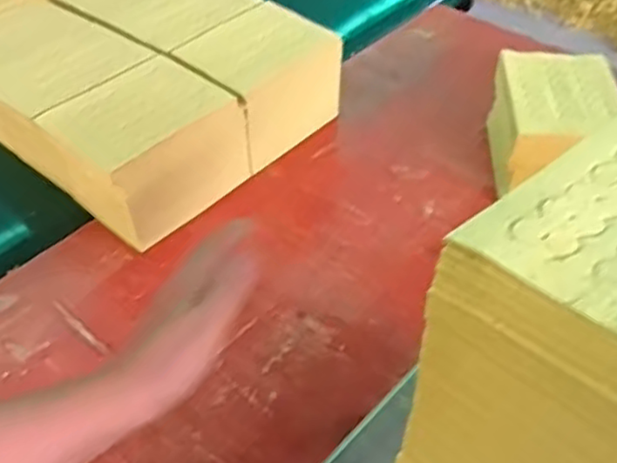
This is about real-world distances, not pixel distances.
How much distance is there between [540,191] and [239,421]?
374mm

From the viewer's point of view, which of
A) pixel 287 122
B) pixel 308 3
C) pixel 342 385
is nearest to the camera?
pixel 342 385

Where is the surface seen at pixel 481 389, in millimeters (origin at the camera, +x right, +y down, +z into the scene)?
(63, 57, 248)

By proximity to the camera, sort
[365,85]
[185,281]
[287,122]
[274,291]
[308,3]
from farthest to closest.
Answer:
1. [308,3]
2. [365,85]
3. [287,122]
4. [274,291]
5. [185,281]

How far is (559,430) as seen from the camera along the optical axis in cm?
23.1

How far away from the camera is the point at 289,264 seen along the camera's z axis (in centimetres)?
67.4

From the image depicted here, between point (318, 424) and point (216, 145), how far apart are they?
30.4 cm

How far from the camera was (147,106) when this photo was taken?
2.195ft

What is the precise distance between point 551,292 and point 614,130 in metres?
0.11

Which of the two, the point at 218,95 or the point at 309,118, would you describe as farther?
the point at 309,118

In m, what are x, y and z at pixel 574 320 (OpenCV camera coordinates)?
(0.083, 0.028, 0.212)

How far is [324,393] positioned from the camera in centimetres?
57.7

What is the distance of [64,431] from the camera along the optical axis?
1.274 ft

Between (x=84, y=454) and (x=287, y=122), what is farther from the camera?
(x=287, y=122)

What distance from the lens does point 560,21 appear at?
2.63 meters

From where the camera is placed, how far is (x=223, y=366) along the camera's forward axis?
591 millimetres

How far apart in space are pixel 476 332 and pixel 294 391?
0.36 m

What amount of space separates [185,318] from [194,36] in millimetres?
446

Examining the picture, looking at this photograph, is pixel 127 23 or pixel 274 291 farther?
pixel 127 23

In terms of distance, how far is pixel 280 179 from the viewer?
0.77 metres

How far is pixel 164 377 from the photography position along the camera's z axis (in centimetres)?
42.1

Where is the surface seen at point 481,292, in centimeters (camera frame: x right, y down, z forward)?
(5.9, 2.1, 23.3)

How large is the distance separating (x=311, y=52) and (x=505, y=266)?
567 mm
